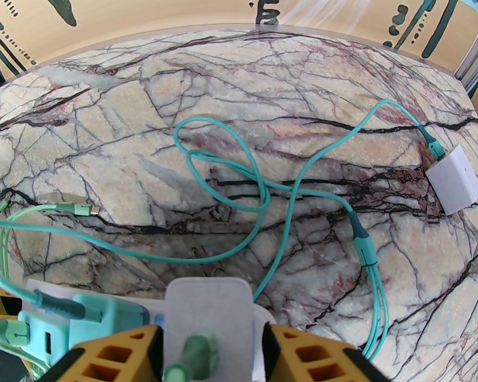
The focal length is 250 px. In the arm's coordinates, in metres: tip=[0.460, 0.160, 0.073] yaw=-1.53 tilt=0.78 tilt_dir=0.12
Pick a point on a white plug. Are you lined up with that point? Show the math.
White plug: at (209, 309)
Where the gripper would land if it went straight down: (220, 317)
Gap right in the picture ~ -0.003 m
Gap up in the picture ~ 0.005 m
Picture right, in the arm's axes = (cos(yaw), sin(yaw)) = (cos(-1.53), sin(-1.53)) = (0.041, -0.999)
Picture up, in the arm's axes = (-sin(yaw), cos(yaw)) = (0.999, 0.041)
Move = gap right * picture right + gap up * picture up = -0.003 * (0.041, -0.999) + 0.005 * (0.999, 0.041) = (0.005, 0.003) m
New position = tip + move = (0.460, 0.160) + (0.005, 0.003) = (0.465, 0.163) m
Length of the move = sqrt(0.005**2 + 0.003**2) = 0.006 m
Lined up (within 0.02 m)? 0.006 < 0.02, so yes
